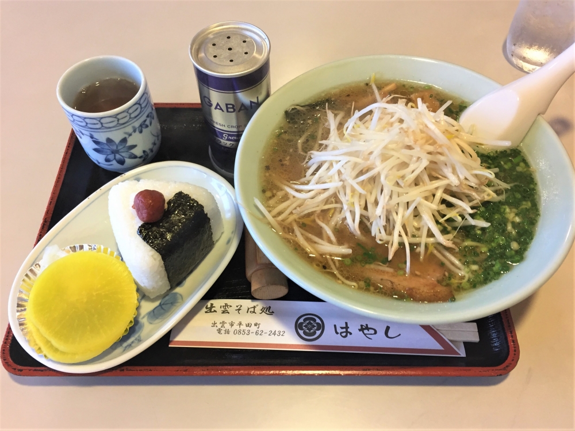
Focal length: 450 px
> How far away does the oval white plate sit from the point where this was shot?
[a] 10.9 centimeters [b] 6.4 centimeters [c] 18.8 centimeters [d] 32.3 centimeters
d
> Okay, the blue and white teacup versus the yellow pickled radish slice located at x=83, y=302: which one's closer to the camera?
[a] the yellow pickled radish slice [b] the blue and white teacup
a
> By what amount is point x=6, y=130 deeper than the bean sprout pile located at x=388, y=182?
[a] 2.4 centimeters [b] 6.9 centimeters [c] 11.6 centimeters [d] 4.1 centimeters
c
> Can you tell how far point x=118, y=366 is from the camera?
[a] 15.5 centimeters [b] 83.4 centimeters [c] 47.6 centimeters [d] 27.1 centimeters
d
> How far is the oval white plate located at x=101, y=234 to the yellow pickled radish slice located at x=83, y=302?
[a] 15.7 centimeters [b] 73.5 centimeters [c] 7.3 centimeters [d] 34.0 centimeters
c
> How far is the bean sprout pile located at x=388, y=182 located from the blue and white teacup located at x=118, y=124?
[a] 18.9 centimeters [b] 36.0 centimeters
a
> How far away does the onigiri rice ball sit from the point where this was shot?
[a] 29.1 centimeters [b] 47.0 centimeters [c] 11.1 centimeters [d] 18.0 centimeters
a
